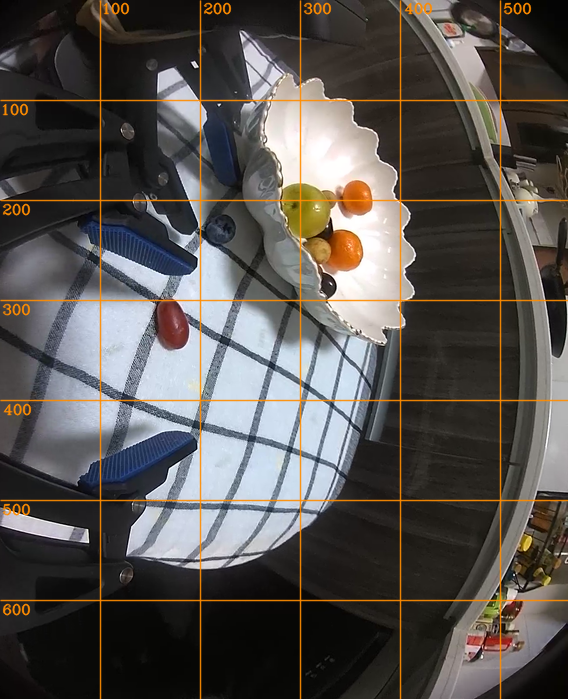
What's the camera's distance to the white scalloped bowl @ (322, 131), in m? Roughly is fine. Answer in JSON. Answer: {"value_m": 0.23}
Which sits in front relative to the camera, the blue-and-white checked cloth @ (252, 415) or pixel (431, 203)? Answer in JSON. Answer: {"value": "blue-and-white checked cloth @ (252, 415)"}
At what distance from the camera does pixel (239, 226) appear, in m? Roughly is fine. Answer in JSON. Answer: {"value_m": 0.20}
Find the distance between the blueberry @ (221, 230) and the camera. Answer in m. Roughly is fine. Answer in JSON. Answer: {"value_m": 0.17}
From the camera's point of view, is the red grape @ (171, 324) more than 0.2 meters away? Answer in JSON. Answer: {"value": false}
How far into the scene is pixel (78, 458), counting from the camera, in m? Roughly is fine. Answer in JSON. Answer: {"value_m": 0.11}
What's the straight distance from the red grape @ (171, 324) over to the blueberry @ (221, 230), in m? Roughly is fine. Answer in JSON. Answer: {"value_m": 0.08}
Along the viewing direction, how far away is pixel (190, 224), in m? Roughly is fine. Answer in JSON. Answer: {"value_m": 0.14}
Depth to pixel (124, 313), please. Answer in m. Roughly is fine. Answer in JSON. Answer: {"value_m": 0.14}
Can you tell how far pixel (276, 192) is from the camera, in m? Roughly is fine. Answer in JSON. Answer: {"value_m": 0.13}
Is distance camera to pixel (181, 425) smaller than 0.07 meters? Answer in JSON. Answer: {"value": false}
